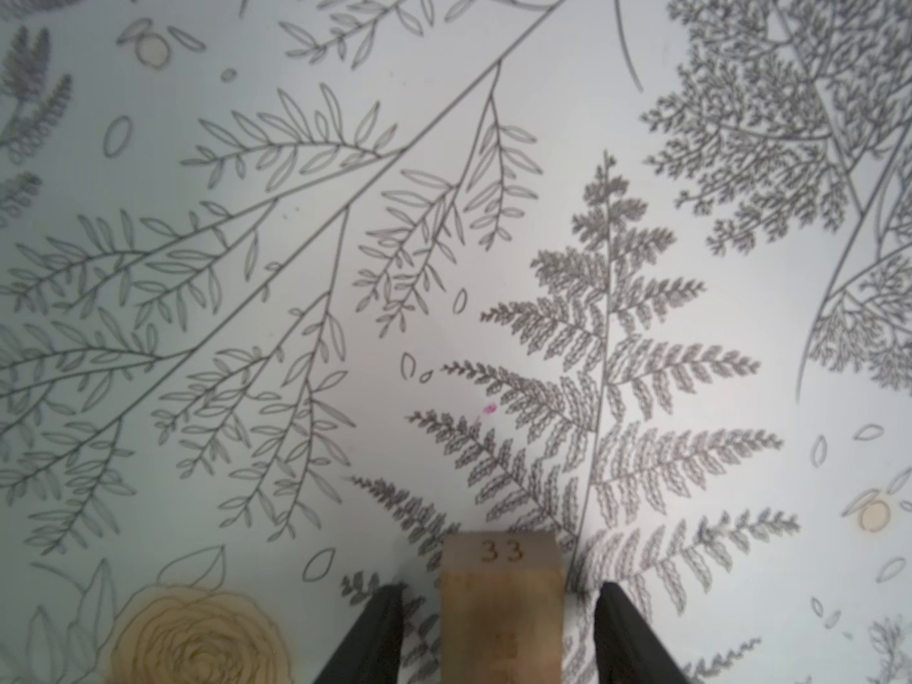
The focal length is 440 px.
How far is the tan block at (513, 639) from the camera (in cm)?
8.8
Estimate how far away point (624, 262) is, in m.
0.092
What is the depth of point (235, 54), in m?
0.082
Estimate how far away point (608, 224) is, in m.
0.090
